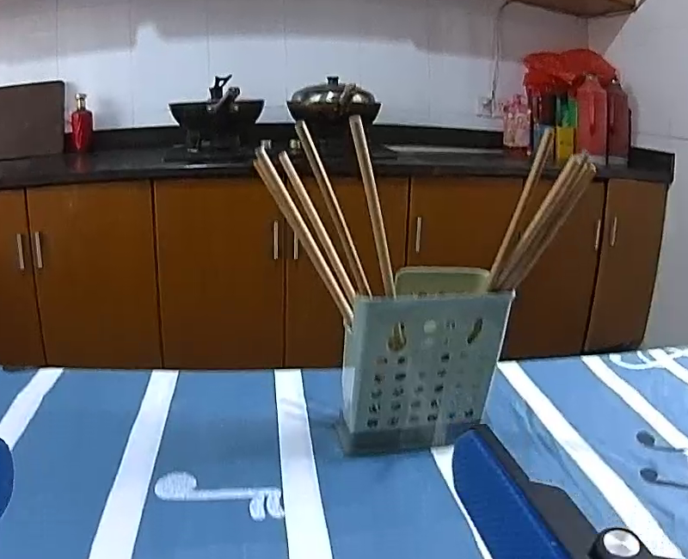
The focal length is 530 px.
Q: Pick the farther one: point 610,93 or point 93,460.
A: The more distant is point 610,93.
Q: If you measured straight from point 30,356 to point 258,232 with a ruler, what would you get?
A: Close to 83cm.
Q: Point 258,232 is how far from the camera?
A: Approximately 153cm.
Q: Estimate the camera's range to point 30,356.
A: Point 30,356 sits about 146cm away.
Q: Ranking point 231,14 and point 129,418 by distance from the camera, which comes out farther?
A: That's point 231,14.
